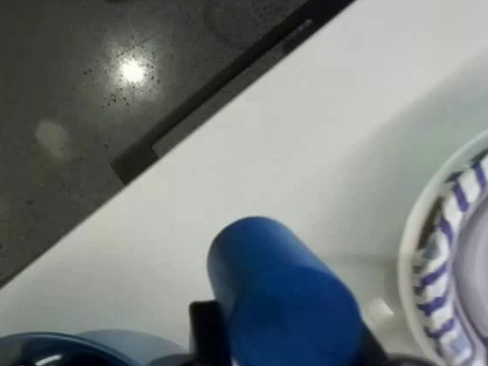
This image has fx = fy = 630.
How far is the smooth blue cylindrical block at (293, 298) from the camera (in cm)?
14.2
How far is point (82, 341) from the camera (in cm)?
35.4
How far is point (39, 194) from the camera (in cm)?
131.5
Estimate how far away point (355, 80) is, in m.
0.36
